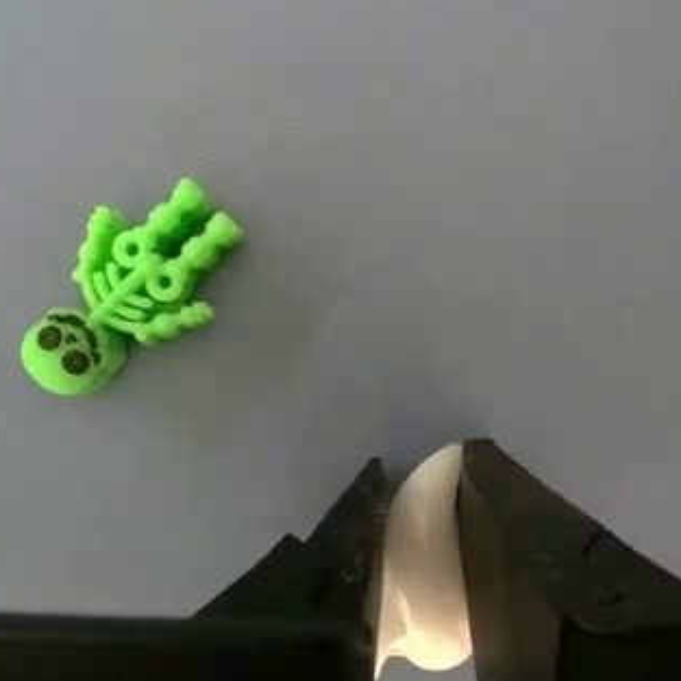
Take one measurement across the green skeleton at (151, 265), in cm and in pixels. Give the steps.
Actual size ≈ 3.2 cm
Edge pixels: (81, 393), (197, 184)
Apparent size = √((197 − 81)² + (393 − 184)²) = 239 px
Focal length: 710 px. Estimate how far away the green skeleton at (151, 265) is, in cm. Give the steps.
Depth = focal length × actual size / apparent size = 710 × 3.2 / 239 = 9.5 cm
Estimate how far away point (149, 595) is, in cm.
10.8
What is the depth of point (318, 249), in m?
0.102
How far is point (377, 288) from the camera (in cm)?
10.3
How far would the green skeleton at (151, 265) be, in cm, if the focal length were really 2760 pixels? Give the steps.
Depth = focal length × actual size / apparent size = 2760 × 3.2 / 239 = 37.0 cm
